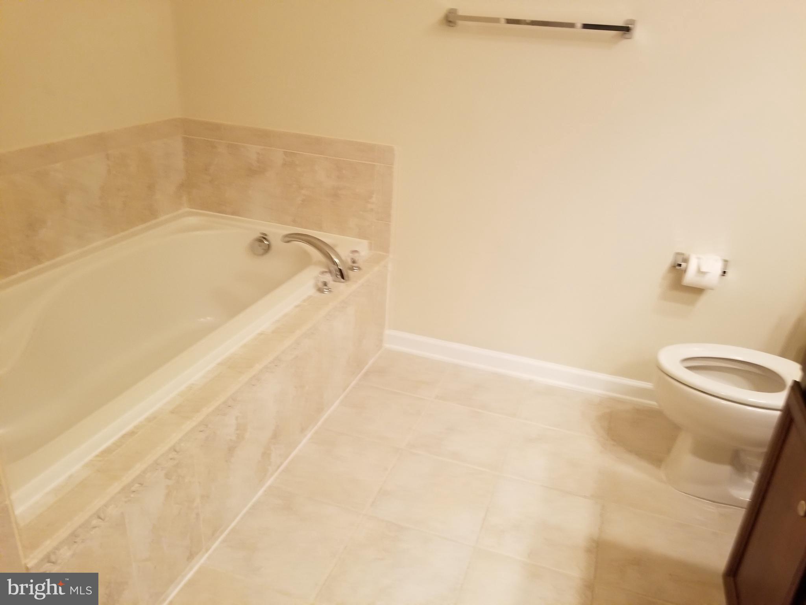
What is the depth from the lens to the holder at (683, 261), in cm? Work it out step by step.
Edge pixels: (672, 259), (727, 268)
Physical size across the line of sight ≈ 19.9 cm
Size in the image = √((727 - 672)² + (268 - 259)²) = 56 px
Focal length ≈ 610 px
Distance = focal length × physical size / size in the image = 610 × 19.9 / 56 = 216.8 cm
